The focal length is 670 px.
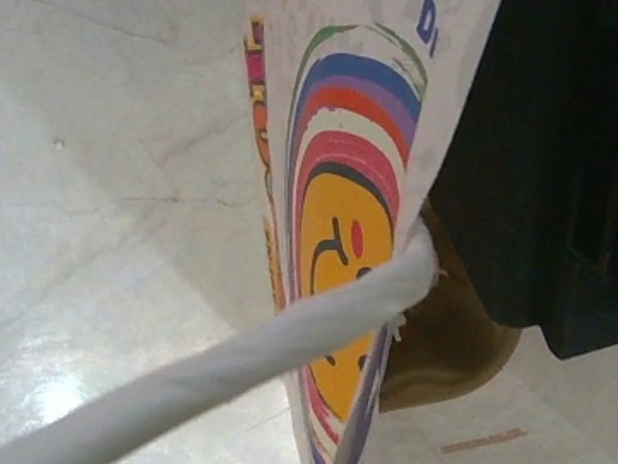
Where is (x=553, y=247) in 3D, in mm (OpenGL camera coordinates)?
(41, -3, -110)

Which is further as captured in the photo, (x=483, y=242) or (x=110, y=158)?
(x=110, y=158)

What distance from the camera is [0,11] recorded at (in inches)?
10.97

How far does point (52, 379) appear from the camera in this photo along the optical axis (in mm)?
313

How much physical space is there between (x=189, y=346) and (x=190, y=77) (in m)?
0.125

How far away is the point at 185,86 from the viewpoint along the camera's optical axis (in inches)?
11.92

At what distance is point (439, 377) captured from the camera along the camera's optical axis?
0.269 metres

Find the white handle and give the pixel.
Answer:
(132, 415)

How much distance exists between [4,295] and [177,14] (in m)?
0.144

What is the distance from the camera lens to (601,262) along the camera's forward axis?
101 mm

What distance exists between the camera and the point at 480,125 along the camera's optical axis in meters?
0.116

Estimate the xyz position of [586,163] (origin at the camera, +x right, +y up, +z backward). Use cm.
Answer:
(4.2, 1.0, -10.2)

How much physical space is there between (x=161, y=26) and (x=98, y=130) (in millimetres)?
52

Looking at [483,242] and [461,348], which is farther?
[461,348]

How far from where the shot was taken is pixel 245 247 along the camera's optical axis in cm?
32.4

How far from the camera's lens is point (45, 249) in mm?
301

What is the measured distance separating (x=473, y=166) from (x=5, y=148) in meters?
0.231

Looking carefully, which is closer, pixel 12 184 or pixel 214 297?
pixel 12 184
